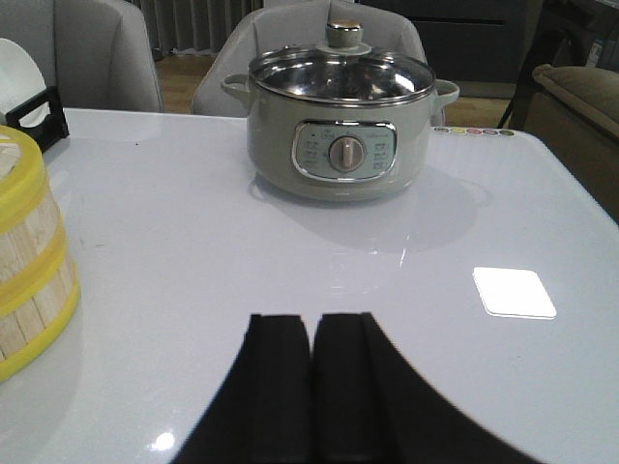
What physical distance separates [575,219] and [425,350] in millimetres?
324

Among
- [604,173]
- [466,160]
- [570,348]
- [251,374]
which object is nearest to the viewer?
[251,374]

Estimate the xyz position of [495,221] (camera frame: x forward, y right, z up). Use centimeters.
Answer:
(58.8, 23.3, -0.1)

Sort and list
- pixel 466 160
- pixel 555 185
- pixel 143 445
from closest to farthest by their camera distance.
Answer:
pixel 143 445 < pixel 555 185 < pixel 466 160

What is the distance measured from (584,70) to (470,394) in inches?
54.11

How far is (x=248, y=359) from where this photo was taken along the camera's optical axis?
9.6cm

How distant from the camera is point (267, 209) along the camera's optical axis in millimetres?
592

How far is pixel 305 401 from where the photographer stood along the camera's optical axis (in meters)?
0.086

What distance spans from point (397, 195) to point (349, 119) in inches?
6.08

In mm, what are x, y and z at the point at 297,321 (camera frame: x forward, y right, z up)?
(115, -2, -24)

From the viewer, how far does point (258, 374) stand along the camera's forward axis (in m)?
0.091

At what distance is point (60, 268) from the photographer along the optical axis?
16.10 inches

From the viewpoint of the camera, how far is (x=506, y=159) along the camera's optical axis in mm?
735

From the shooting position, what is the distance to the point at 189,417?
0.349 metres

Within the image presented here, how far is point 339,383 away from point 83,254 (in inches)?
18.79

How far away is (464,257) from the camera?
52.1 centimetres

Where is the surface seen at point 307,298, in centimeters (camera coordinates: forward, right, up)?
(45.3, 0.1, -7.4)

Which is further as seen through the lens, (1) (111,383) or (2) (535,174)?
(2) (535,174)

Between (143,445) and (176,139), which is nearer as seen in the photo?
(143,445)

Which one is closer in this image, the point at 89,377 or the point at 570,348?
the point at 89,377

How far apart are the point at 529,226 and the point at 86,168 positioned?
585 millimetres

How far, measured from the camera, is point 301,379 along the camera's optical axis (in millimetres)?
92

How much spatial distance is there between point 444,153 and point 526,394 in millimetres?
450
